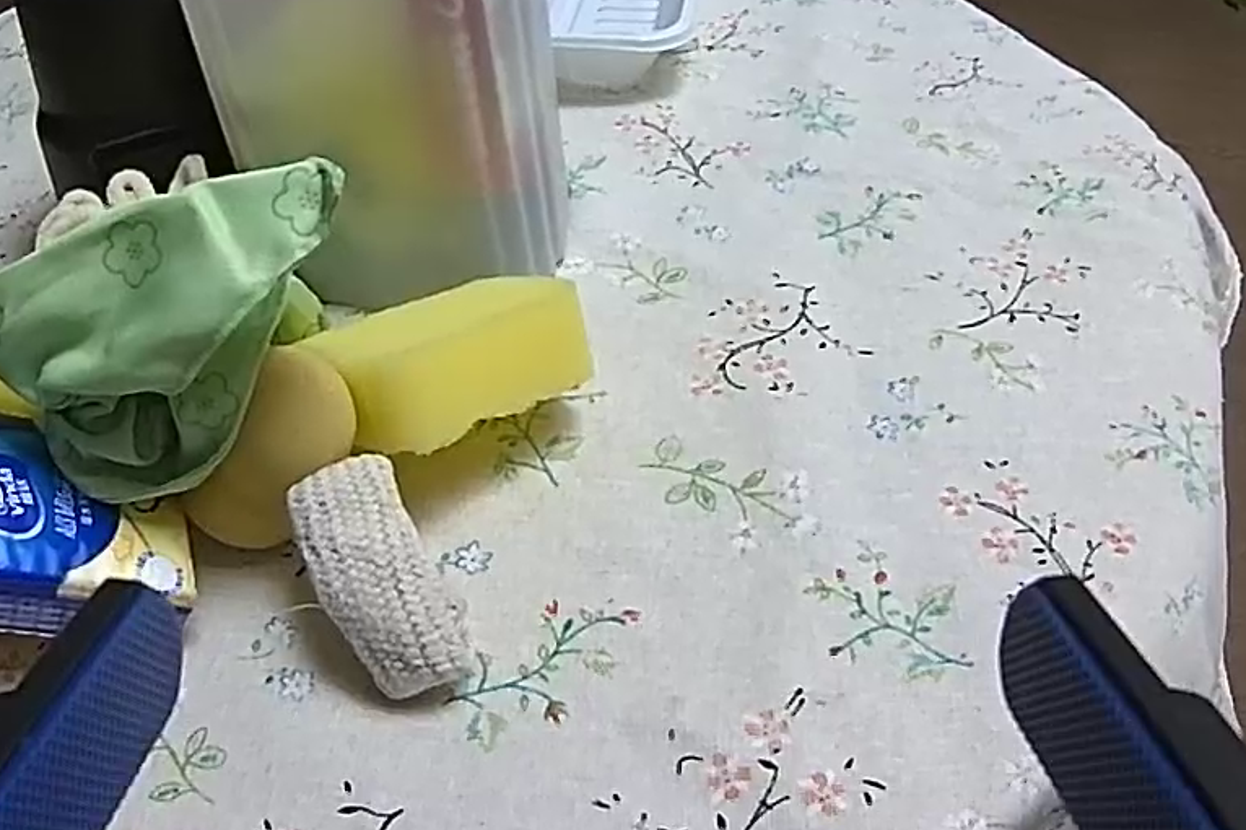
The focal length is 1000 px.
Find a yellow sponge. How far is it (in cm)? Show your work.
Pixel: (480, 350)
Edges: (422, 299), (469, 429)
Span in pixels = √((469 - 422)² + (429 - 299)²) = 138 px
True span ≈ 3.5 cm
Distance from the camera = focal length × true span / span in pixels = 1000 × 3.5 / 138 = 25.4 cm
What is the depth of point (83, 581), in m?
0.20
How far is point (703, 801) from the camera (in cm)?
19.1
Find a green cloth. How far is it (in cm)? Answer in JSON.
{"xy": [137, 327], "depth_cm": 18.9}
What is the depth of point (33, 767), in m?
0.07
